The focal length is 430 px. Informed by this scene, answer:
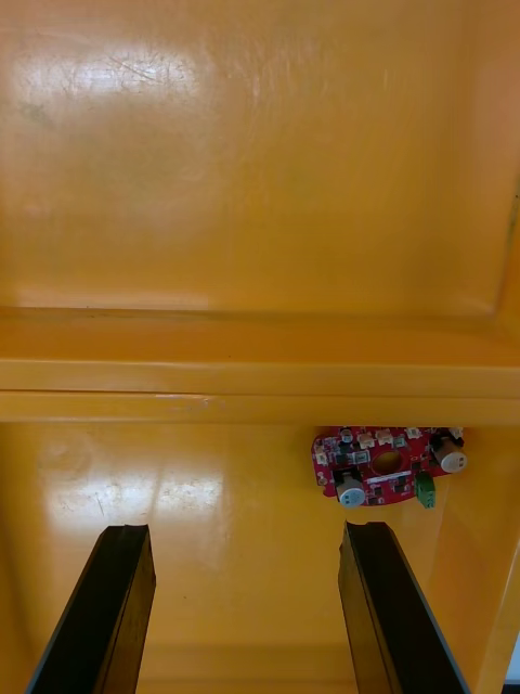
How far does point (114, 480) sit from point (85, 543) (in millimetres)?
59

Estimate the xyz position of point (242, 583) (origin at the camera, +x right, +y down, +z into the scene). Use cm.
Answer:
(-0.6, 18.0, 30.8)

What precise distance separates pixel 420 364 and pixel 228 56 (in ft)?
0.557

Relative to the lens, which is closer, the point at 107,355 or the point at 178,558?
the point at 107,355

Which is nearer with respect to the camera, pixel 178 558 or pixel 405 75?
pixel 405 75

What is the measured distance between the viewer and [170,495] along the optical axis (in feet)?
0.923

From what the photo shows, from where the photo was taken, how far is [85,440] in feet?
0.881

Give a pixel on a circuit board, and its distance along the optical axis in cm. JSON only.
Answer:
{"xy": [381, 466], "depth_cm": 27.0}

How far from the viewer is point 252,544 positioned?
0.970ft

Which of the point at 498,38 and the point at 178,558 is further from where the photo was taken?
the point at 178,558

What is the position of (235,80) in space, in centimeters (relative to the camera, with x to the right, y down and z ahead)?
(-0.7, -12.4, 20.5)

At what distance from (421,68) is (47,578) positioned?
0.395 m

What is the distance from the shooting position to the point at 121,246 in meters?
0.230

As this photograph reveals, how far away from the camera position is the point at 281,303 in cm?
24.0

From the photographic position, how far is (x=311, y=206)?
0.224 metres

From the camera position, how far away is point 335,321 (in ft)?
0.780

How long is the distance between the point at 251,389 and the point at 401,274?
0.367 ft

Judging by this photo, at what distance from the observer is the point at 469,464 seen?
10.34 inches
